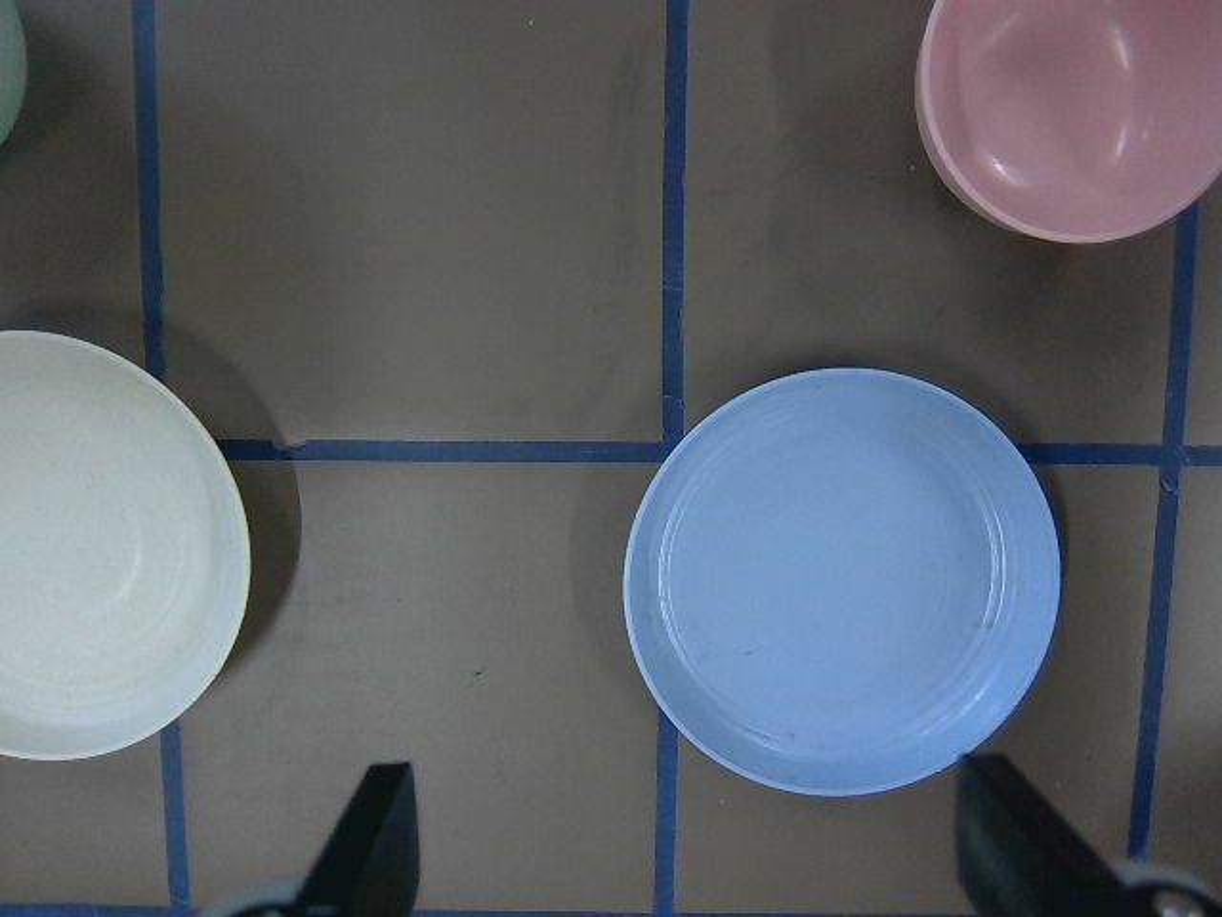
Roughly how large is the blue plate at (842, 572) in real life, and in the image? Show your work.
Actual size ≈ 20.1 cm
Opposite edges: (625, 581), (1058, 581)
Size in pixels = 1058 − 625 = 433 px
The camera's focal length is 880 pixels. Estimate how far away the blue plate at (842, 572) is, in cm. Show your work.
Depth = focal length × actual size ÷ size in pixels = 880 × 20.1 ÷ 433 = 40.8 cm
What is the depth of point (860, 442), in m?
0.417
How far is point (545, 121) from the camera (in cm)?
40.8
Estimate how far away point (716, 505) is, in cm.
42.0
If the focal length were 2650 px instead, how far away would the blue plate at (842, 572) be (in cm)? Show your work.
Depth = focal length × actual size ÷ size in pixels = 2650 × 20.1 ÷ 433 = 123.0 cm
